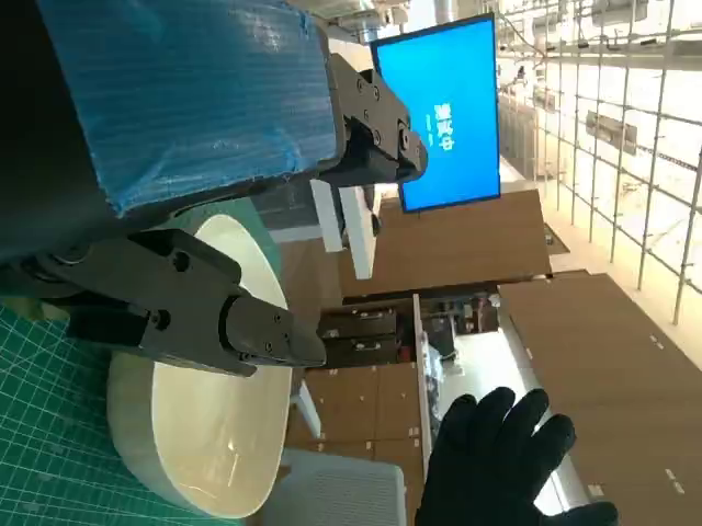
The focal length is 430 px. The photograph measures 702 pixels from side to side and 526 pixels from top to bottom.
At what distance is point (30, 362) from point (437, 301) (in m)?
3.80

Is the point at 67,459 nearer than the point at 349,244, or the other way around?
the point at 67,459

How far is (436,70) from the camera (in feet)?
4.17

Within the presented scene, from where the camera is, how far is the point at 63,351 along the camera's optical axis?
25.3 cm

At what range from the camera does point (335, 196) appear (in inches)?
54.05

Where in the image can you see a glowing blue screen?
(444,115)

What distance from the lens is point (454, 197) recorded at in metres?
1.48

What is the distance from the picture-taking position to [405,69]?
4.202 ft

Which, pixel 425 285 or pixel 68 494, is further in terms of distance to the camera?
pixel 425 285

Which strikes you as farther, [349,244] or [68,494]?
[349,244]

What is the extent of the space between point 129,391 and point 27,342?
0.06 meters

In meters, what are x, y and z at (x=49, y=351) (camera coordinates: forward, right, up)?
(0.243, -0.171, -0.049)

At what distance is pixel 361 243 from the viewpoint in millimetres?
1399

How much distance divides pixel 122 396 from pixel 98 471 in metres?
0.06

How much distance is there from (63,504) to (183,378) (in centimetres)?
13.3

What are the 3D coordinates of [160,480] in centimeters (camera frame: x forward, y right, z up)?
(25.2, -11.2, -12.7)

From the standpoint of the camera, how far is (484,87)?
127.9 cm

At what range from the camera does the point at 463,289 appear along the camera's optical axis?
3.84 m
